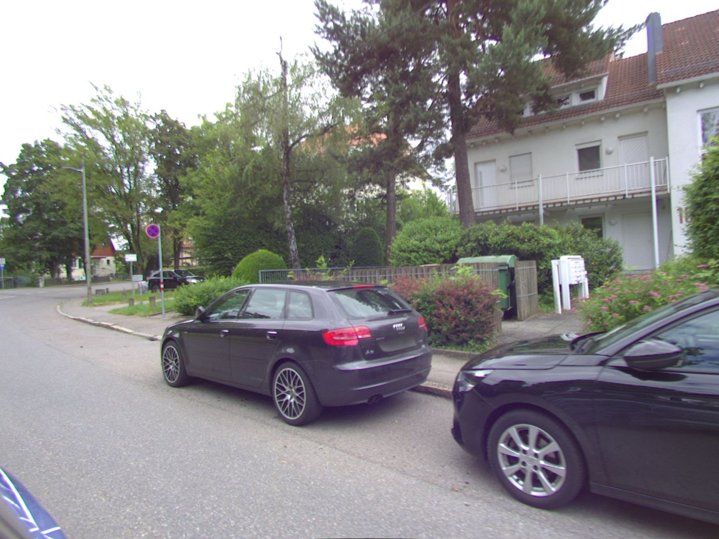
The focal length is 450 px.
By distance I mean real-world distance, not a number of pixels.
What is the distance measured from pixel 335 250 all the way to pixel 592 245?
1513 cm

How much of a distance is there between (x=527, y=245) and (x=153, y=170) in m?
31.9

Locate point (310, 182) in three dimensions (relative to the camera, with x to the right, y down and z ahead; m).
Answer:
(-2.46, -4.29, 22.67)

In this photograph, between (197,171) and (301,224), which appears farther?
(197,171)

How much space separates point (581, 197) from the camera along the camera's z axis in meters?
16.0

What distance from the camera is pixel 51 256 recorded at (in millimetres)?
53432

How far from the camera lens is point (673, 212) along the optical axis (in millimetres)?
14400

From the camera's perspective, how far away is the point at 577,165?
688 inches

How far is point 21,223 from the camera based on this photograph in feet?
177

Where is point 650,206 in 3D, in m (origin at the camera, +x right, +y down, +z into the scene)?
(10.71, -2.25, 16.23)

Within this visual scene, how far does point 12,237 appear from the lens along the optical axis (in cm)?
5141

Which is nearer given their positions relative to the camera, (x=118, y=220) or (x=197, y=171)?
(x=197, y=171)

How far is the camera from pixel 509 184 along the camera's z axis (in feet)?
62.0

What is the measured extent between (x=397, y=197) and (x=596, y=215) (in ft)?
45.8

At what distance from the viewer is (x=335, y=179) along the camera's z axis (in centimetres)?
2198

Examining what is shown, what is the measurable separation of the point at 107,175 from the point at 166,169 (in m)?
4.80

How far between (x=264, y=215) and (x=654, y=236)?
53.7 feet

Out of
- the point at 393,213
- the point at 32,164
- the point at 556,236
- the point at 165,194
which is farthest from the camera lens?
the point at 32,164

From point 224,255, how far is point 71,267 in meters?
47.9

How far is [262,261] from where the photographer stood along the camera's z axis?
16559 mm

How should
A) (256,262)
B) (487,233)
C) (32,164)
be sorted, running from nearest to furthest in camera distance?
(487,233)
(256,262)
(32,164)

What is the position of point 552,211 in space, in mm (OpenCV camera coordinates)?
(7835, -2299, 17990)

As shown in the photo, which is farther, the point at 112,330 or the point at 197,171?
the point at 197,171
